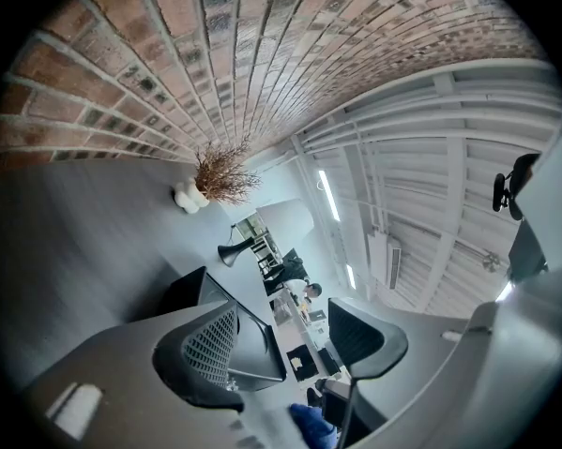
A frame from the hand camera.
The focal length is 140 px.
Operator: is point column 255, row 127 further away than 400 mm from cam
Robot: Yes
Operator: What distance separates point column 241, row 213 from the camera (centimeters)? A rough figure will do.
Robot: About 359 cm
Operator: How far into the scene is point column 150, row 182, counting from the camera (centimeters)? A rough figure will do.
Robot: About 28 cm
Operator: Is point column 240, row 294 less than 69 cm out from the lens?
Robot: Yes
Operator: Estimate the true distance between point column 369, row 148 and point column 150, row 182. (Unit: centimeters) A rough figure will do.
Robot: About 253 cm
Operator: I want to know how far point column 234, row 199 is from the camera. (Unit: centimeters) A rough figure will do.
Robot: About 45 cm
